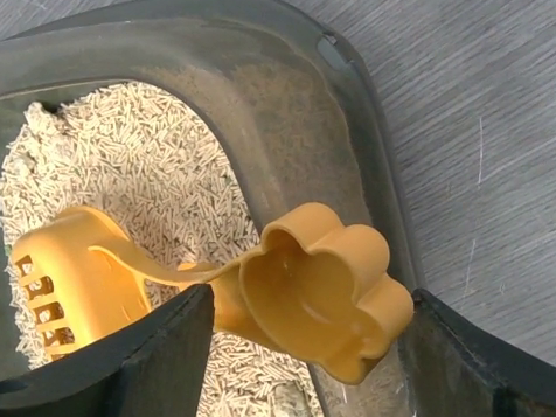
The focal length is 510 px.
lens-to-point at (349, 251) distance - 111 millimetres.
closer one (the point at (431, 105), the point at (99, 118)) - The point at (431, 105).
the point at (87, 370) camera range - 82 millimetres.
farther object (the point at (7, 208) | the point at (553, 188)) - The point at (7, 208).
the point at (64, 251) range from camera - 204 millimetres.
